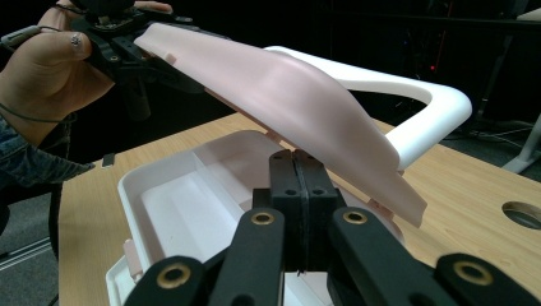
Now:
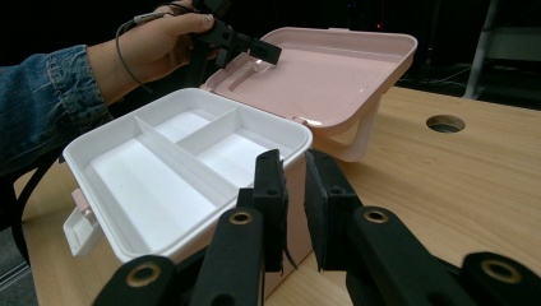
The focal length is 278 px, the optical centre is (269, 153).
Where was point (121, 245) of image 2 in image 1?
out of view
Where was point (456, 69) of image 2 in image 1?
[511, 126]
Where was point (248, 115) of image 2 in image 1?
hidden
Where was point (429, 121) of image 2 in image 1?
[504, 206]
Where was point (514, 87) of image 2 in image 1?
out of view
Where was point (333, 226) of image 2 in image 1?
on the gripper
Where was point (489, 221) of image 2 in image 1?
out of view
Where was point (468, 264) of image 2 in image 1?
on the gripper
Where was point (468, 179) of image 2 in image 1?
out of view
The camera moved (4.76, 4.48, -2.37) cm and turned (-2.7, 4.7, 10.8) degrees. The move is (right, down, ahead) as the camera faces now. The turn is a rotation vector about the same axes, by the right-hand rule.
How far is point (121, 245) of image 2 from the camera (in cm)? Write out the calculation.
Match in image 1: out of view, so can't triangulate
Estimated depth ≈ 15.9 cm
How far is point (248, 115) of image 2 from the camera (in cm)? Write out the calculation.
Match in image 1: hidden, so can't triangulate
Estimated depth ≈ 27.7 cm
